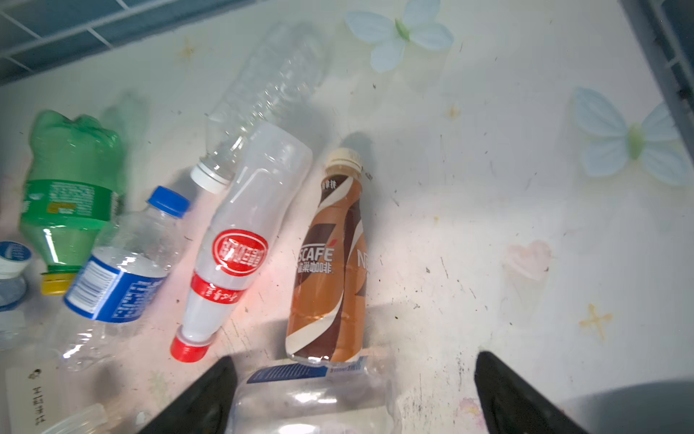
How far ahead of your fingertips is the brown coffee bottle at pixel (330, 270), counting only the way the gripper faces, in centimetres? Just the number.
8
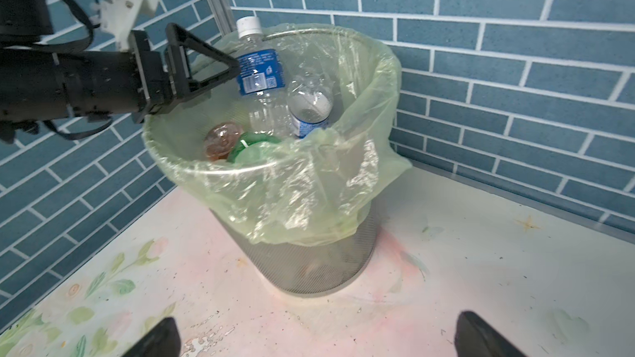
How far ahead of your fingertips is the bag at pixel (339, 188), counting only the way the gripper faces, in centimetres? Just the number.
15
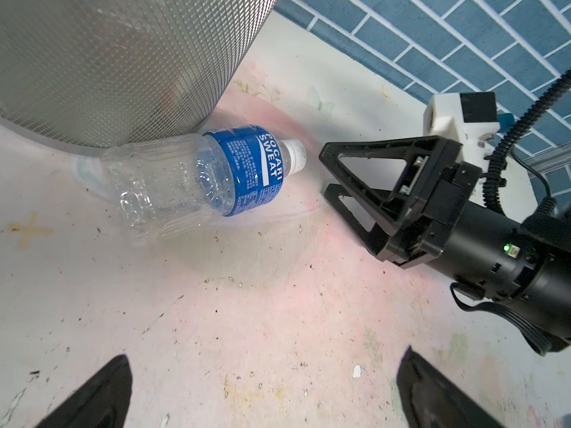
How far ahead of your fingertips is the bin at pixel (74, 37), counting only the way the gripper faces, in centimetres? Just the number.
8
